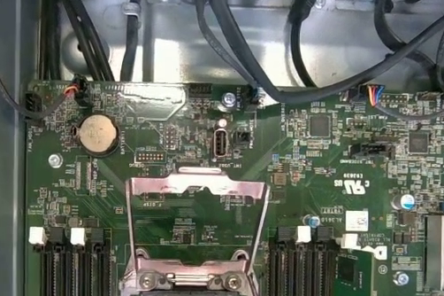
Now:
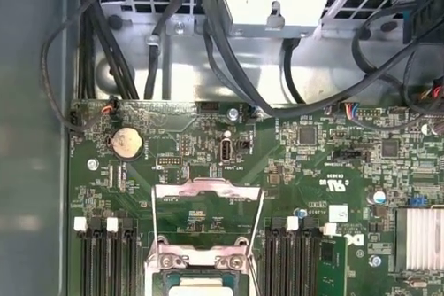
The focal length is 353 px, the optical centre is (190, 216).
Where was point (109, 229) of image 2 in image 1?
[73, 241]
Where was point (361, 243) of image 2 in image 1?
[384, 257]
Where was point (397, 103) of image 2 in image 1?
[426, 88]
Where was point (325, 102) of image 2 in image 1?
[342, 84]
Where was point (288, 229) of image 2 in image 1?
[298, 241]
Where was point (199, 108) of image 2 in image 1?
[187, 91]
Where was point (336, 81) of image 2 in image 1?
[352, 63]
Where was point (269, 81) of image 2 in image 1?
[272, 61]
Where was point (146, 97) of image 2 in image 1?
[123, 79]
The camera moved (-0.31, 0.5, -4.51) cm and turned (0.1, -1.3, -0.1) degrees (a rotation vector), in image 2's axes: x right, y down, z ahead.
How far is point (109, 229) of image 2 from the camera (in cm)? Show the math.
Match in image 1: (73, 241)
Lens distortion: small
Without the rotation = (73, 241) rotated by (-0.1, 1.3, 0.1) degrees = (82, 241)
Shift in x = 82 - 109 = -27 px
Pixels from centre = 82 - 190 = -108 px
Depth = (focal length · move right - pixels from centre · move ahead) / shift = (353 · (-0.31) - (-108) · (-4.51)) / (-27) = (-109.43 - 487.08) / (-27) = -596.51 / (-27) = 22.1 cm
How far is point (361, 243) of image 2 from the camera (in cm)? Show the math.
Match in image 1: (384, 257)
Lens distortion: small
Without the rotation = (384, 257) rotated by (-0.1, 1.3, 0.1) degrees = (395, 259)
Shift in x = 395 - 361 = 34 px
Pixels from centre = 395 - 190 = 205 px
Depth = (focal length · move right - pixels from centre · move ahead) / shift = (353 · (-0.31) - 205 · (-4.51)) / 34 = (-109.43 - (-924.55)) / 34 = 815.12 / 34 = 24.0 cm
